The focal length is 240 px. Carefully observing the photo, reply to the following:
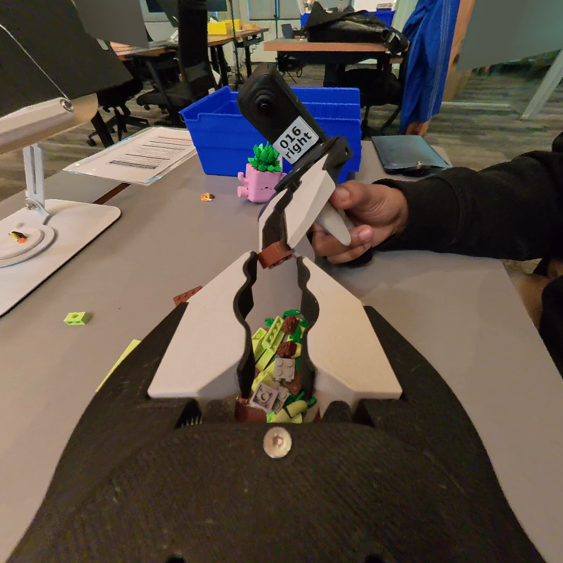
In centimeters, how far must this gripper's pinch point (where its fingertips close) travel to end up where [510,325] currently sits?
24.0

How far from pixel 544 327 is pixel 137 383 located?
0.351 m

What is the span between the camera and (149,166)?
481mm

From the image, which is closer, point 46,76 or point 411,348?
point 411,348

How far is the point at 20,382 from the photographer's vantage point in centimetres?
19.9

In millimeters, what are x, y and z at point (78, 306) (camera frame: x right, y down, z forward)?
(-216, 27, 252)

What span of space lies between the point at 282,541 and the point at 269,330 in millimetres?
171

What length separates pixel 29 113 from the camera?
0.225 meters

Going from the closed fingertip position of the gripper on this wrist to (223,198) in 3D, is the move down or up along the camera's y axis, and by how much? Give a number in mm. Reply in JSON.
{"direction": "up", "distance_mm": 125}

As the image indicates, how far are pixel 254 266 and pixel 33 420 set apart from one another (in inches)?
8.45

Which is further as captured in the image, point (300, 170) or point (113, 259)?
point (113, 259)

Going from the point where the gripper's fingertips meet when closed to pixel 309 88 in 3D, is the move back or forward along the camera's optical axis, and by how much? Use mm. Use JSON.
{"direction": "forward", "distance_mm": 325}

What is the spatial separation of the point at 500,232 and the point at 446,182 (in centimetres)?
8.5

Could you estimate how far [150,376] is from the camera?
0.221ft

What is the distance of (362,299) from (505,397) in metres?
0.132

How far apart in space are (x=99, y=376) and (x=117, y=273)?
0.129m

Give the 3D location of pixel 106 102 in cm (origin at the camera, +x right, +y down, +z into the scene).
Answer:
(-151.3, -154.9, 204.7)

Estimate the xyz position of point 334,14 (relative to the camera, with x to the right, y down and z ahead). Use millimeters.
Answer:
(261, -1307, 1158)

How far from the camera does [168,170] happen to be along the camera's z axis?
0.469 meters

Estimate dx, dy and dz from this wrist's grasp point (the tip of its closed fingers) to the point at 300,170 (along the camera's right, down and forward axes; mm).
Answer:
(17, -86, 61)

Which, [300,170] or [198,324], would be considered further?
[300,170]

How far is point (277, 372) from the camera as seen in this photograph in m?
0.180

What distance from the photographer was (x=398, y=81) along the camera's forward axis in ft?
5.593

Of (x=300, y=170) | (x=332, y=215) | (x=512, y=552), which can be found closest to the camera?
(x=512, y=552)

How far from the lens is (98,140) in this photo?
244.9 cm

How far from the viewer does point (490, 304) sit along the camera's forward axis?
24.4cm

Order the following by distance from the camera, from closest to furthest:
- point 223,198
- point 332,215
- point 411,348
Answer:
point 411,348, point 332,215, point 223,198
